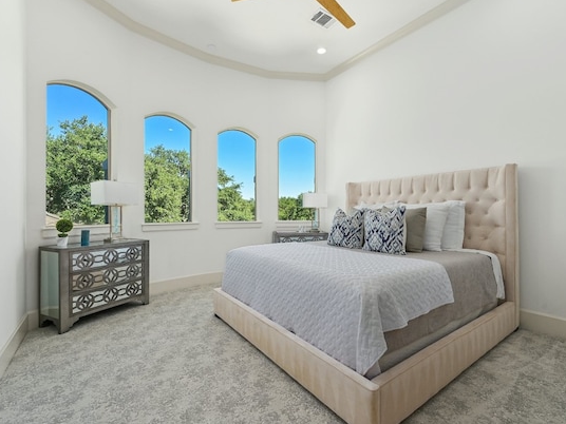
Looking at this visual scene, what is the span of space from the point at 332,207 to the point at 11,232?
387 cm

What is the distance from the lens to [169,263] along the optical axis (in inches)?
152

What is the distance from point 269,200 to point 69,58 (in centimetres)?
298

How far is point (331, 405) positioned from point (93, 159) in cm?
354

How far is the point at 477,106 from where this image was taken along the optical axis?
9.31ft

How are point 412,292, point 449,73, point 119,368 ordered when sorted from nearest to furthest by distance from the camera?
point 412,292, point 119,368, point 449,73

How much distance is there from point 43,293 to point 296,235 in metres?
2.95

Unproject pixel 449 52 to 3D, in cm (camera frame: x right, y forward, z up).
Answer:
(187, 308, 179)

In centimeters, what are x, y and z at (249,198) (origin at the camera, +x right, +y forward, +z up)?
(-54, 474, 22)

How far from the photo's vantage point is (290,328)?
184cm

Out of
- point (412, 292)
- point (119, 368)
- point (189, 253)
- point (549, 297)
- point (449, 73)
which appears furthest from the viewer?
point (189, 253)

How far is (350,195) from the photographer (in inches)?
164

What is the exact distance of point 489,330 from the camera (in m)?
2.04

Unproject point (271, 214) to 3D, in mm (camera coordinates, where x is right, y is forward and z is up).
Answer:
(-173, 4726, -45)

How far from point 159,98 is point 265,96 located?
1646 millimetres

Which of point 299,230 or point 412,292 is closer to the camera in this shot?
point 412,292

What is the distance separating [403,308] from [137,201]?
9.37 ft

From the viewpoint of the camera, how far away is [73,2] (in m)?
3.05

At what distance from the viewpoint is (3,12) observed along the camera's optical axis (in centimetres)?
205

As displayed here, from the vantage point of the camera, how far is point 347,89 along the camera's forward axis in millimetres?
4392

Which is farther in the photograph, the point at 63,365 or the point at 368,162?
the point at 368,162

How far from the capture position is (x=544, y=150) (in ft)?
7.81

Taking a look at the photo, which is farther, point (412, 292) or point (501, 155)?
point (501, 155)
